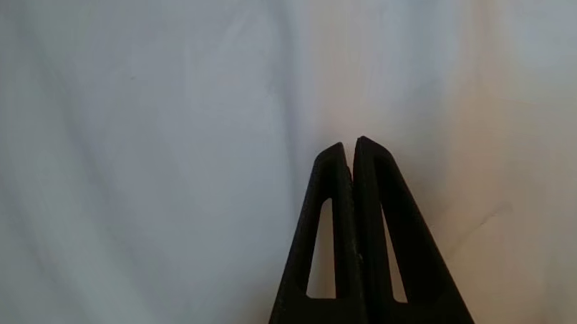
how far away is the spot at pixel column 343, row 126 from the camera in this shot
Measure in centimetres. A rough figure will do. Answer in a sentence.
The camera is separated from the spot at pixel column 343, row 126 by 15 centimetres.

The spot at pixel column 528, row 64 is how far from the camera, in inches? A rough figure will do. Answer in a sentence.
The camera is separated from the spot at pixel column 528, row 64 by 6 inches.

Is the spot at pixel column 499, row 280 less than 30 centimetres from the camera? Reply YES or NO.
YES

